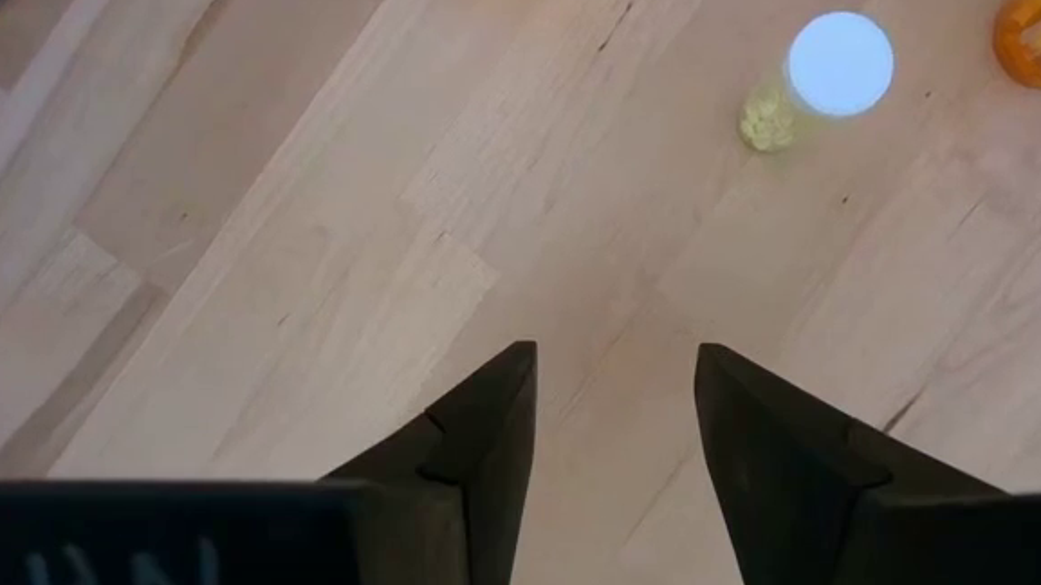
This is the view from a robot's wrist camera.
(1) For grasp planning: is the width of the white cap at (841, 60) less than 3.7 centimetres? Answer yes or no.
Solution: Yes.
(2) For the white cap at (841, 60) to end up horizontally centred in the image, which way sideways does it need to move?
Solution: Left.
